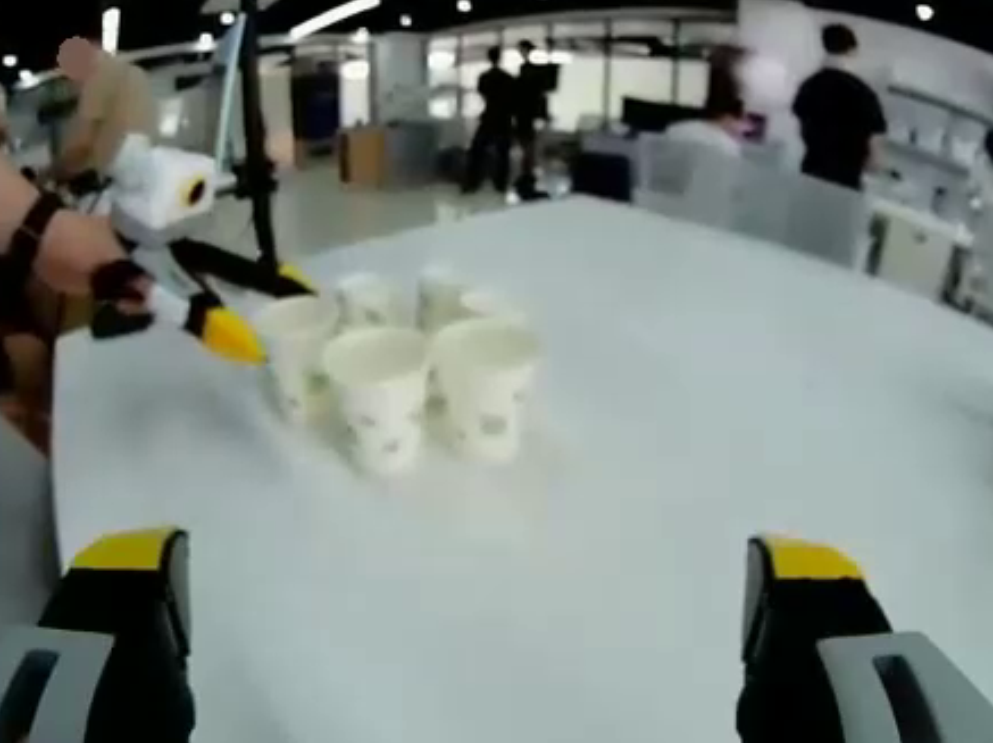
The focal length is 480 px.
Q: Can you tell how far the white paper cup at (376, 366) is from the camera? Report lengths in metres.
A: Roughly 0.315 m.
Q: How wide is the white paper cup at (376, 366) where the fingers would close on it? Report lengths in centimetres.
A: Roughly 5.6 cm.
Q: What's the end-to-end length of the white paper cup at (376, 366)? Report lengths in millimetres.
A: 103 mm end to end.
